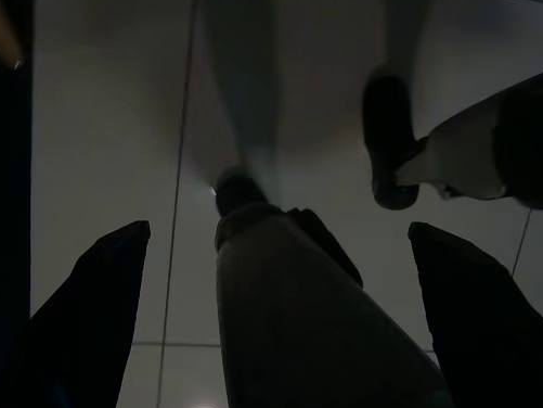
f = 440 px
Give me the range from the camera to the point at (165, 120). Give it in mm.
Approximately 543 millimeters.

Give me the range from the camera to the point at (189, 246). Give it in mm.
Approximately 600 millimeters.

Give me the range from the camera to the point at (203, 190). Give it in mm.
Approximately 577 millimeters.

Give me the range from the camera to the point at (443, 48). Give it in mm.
Approximately 574 millimeters.

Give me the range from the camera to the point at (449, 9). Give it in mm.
Approximately 560 millimeters.

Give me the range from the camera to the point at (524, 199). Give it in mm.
Approximately 287 millimeters.

